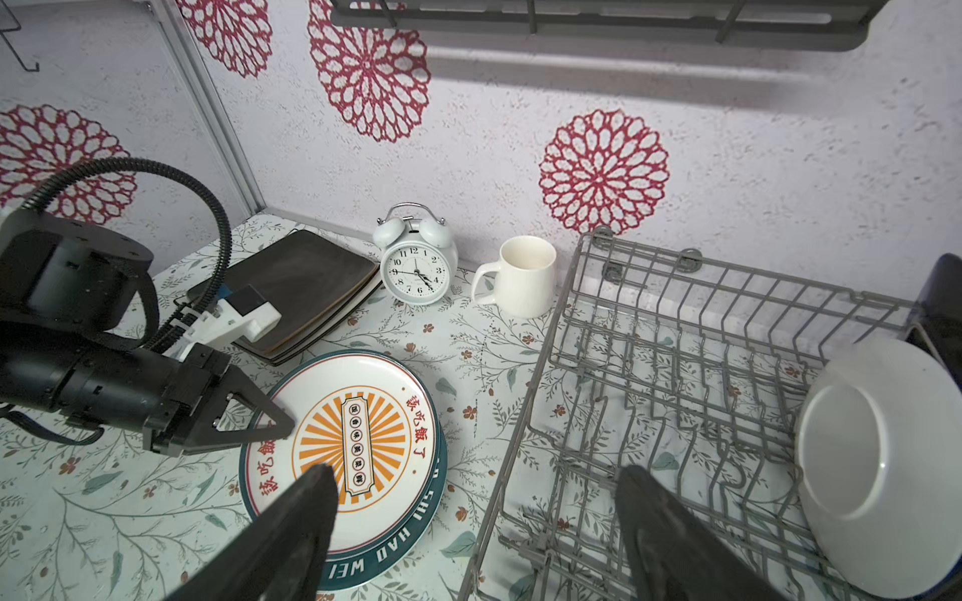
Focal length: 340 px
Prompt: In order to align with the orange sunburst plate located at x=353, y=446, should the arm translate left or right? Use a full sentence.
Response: The lateral correction needed for the orange sunburst plate located at x=353, y=446 is to the left.

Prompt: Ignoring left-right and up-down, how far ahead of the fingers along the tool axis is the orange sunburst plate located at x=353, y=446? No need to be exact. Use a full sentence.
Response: The forward offset of the orange sunburst plate located at x=353, y=446 from the gripper's fingertips along the gripper's pointing direction is 18 centimetres.

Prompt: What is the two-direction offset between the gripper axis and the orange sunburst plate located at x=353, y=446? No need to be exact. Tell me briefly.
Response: Shift 13 centimetres to the left and 20 centimetres down.

